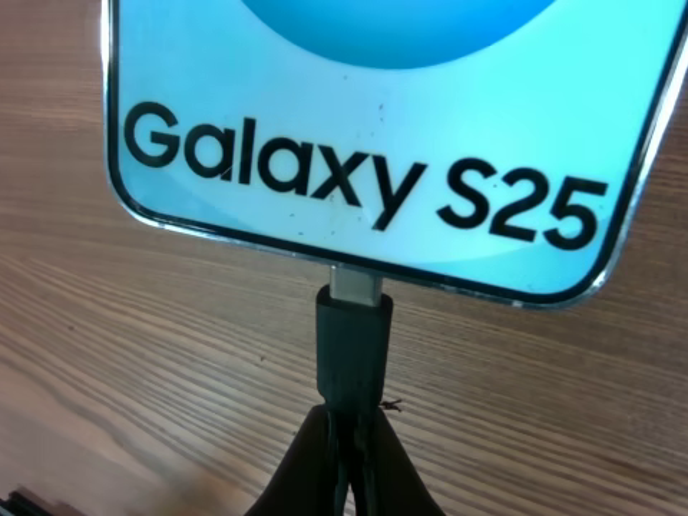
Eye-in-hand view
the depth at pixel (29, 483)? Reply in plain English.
The depth of pixel (29, 483) is 440 mm.
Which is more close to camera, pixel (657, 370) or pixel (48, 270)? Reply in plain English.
For pixel (657, 370) versus pixel (48, 270), closer to the camera is pixel (657, 370).
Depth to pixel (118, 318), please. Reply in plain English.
The estimated depth of pixel (118, 318) from the camera is 371 mm.
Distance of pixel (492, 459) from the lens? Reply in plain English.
From the viewpoint of this photo, pixel (492, 459) is 248 mm away.
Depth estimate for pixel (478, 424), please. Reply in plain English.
The camera is separated from pixel (478, 424) by 251 mm.
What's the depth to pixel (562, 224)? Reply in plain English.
Relative to the camera, pixel (562, 224) sits at a depth of 62 mm.
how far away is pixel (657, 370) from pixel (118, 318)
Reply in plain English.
The direct distance between pixel (118, 318) and pixel (657, 370) works out to 362 mm.
